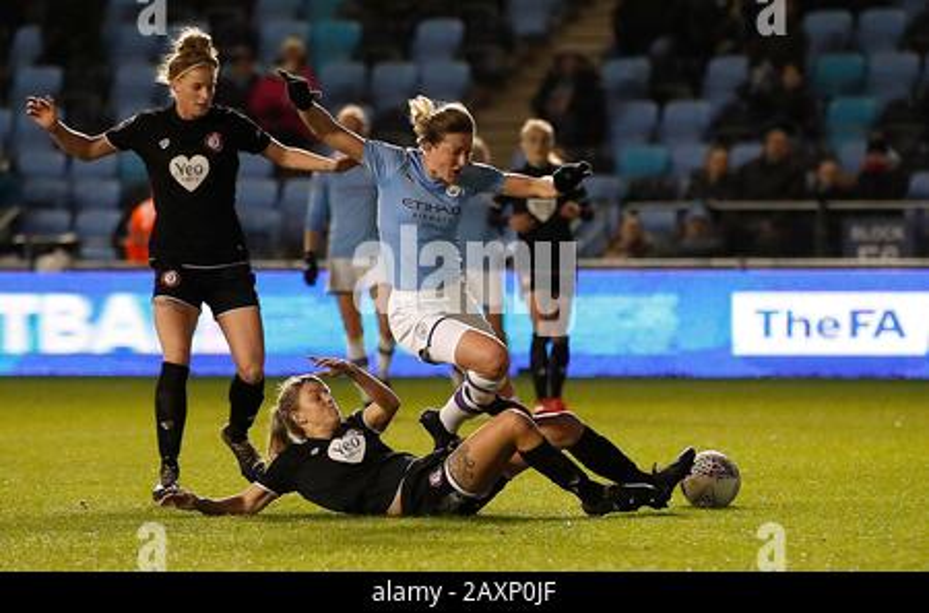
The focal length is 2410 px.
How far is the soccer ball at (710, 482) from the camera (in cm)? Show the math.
Edge pixels: (680, 484), (741, 484)
True span ≈ 26.6 cm
Span in the image = 741 - 680 = 61 px
Distance from the camera = focal length · true span / span in the image = 2410 · 26.6 / 61 = 1050.9 cm
